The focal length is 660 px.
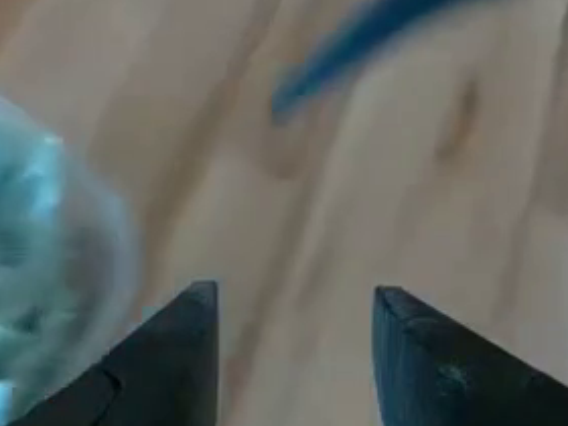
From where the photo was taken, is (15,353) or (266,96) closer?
(15,353)

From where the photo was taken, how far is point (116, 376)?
72mm

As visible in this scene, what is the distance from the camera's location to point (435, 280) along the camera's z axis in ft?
0.874

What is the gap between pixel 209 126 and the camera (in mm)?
253

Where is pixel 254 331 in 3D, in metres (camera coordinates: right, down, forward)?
(-0.011, 0.043, 0.238)

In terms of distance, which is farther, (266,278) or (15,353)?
(266,278)

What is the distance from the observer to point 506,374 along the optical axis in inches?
2.98

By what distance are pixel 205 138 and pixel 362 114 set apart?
0.068 meters

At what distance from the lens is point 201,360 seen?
0.085m

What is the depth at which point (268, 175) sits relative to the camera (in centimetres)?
25.6

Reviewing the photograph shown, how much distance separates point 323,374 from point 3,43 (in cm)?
16.9

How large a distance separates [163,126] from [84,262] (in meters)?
0.068

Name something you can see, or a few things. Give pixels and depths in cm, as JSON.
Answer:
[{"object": "table", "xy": [291, 364], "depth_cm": 23.9}]

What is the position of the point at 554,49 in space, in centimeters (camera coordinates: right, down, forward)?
(12.9, -7.8, 32.0)

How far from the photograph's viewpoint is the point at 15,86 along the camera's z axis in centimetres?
23.3

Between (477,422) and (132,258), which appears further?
(132,258)

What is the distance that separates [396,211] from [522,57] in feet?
0.349

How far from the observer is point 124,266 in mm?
229
